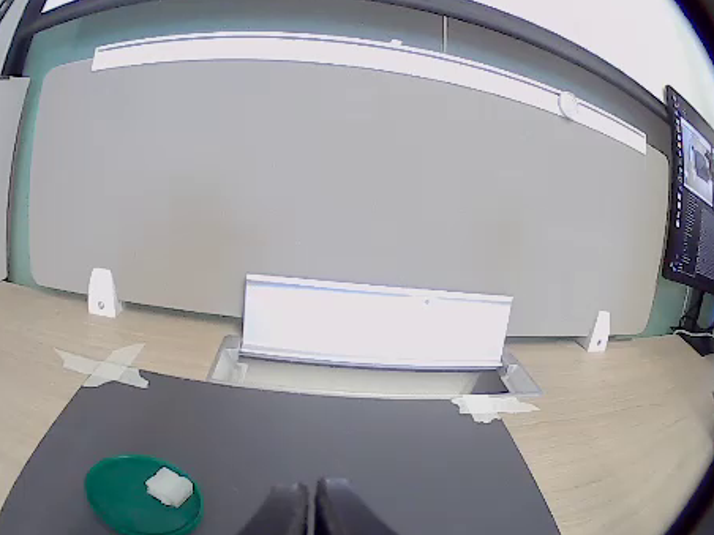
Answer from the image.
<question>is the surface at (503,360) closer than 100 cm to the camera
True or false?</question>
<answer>True.</answer>
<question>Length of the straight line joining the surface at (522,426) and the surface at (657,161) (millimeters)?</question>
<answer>464</answer>
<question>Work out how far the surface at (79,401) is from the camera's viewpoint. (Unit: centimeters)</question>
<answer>29.8</answer>
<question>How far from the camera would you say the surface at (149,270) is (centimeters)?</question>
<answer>47.8</answer>
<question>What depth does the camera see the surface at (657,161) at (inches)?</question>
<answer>18.9</answer>
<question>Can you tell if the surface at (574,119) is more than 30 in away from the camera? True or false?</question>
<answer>False.</answer>
